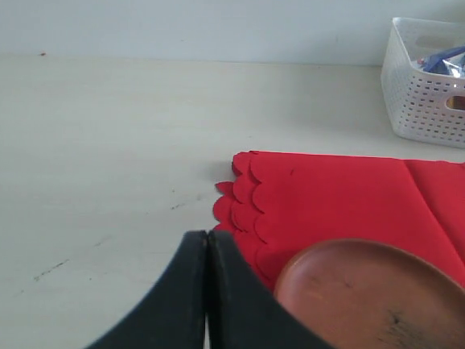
fingers-to-brown wooden plate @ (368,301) vertical offset, tool frame (centimeters; positive means down) = 12.7
the red cloth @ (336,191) left-right offset from the jaws (centimeters; positive means right) = 12.5
TCP approach distance the white perforated basket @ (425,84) (centimeters) = 33.2
remaining end effector advance to the red cloth (centimeters) = 24.8
